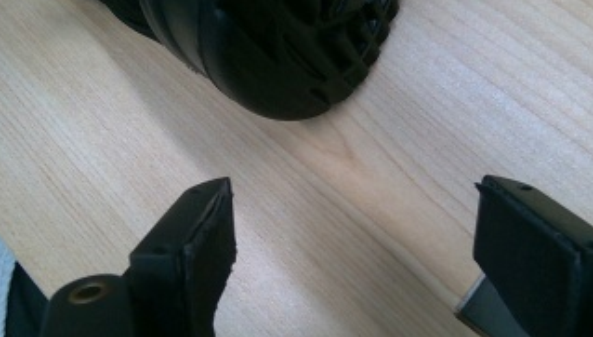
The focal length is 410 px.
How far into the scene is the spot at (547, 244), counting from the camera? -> 7.0 cm.
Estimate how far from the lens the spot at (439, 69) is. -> 14.7 cm.
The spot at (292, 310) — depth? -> 14.3 cm.
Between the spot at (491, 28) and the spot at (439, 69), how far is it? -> 2.5 cm.
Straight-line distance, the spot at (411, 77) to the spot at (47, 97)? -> 14.9 cm.
